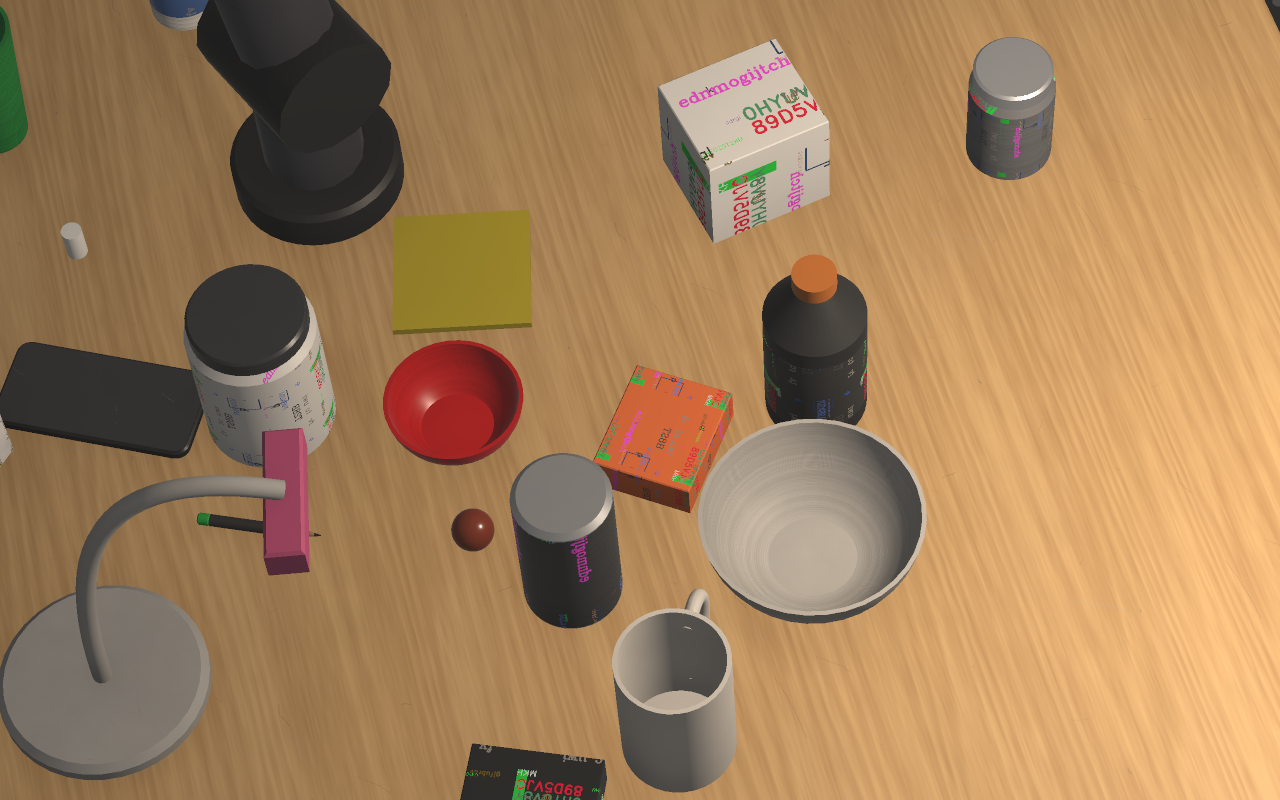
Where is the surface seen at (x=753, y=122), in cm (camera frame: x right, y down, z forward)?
(7.9, -19.2, 240.5)

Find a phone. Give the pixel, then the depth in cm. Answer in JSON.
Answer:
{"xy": [101, 400], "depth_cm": 240.3}

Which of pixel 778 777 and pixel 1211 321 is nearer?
pixel 778 777

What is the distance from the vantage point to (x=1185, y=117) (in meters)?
2.497

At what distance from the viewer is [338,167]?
8.028 ft

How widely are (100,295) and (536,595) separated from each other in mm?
420

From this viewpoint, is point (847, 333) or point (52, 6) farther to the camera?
point (52, 6)

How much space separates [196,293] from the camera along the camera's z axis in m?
2.301

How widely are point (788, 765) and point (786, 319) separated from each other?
0.291 metres

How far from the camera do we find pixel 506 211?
247.6 centimetres

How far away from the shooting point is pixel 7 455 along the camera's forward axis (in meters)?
2.390

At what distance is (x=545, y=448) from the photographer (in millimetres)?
2374

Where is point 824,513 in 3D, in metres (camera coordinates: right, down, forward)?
(0.124, 0.076, 2.329)

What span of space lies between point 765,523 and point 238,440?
1.182 ft

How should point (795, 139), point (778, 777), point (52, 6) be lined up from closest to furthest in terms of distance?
point (778, 777), point (795, 139), point (52, 6)

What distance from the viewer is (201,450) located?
238.7 cm

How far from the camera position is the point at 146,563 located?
234.0 cm

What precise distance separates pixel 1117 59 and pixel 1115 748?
0.560 m

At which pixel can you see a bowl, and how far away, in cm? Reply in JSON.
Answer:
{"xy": [812, 520], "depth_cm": 232.7}
